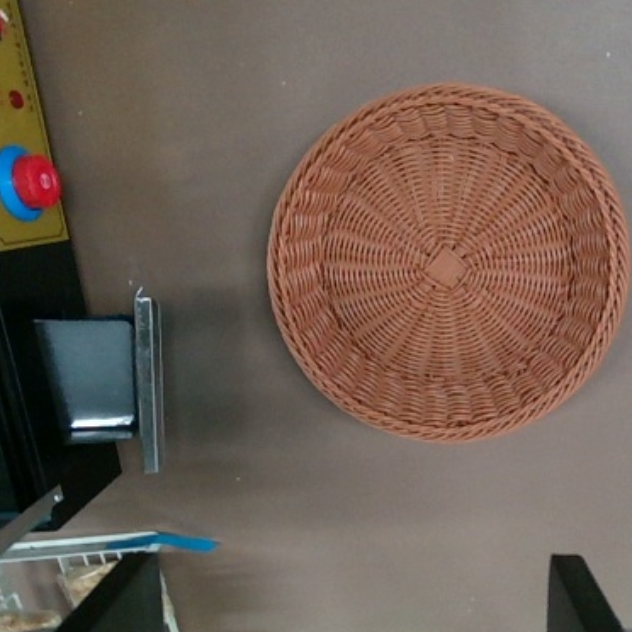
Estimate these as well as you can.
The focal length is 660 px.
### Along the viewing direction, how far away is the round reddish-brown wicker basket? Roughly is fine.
22 in

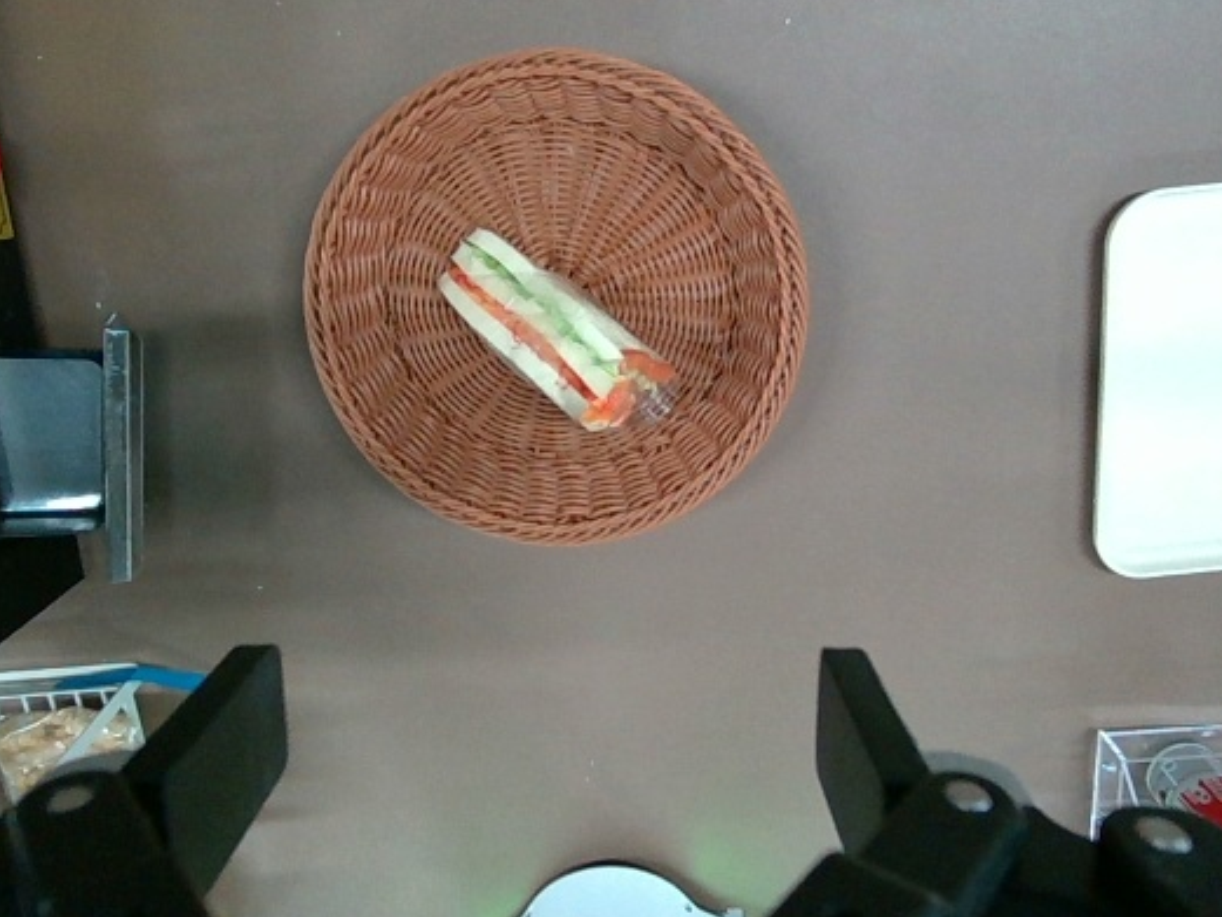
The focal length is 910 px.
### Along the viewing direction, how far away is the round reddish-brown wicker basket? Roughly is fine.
21 in

